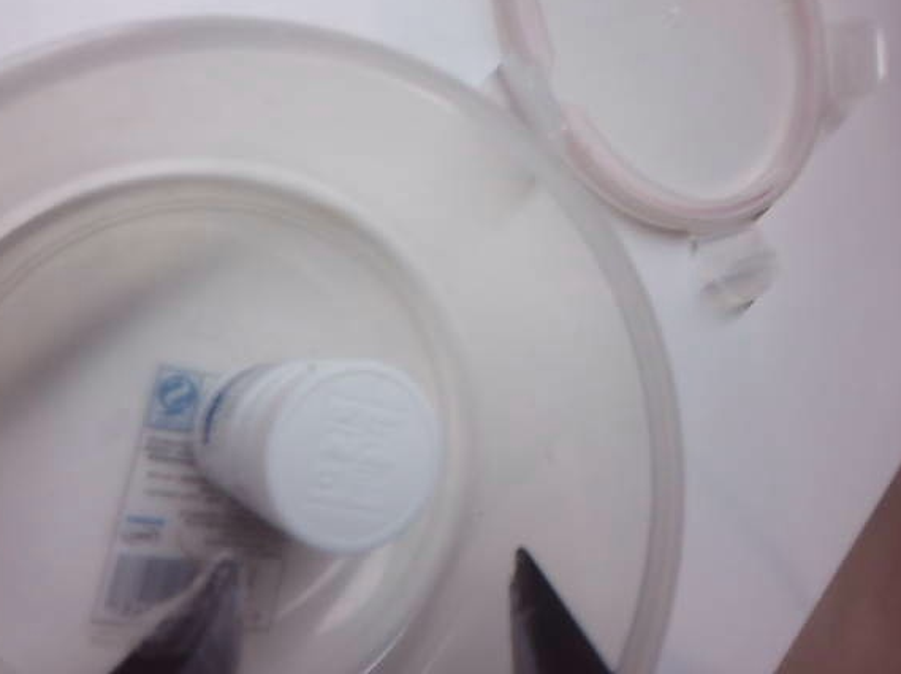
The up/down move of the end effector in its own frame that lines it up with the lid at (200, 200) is 0.015 m up.
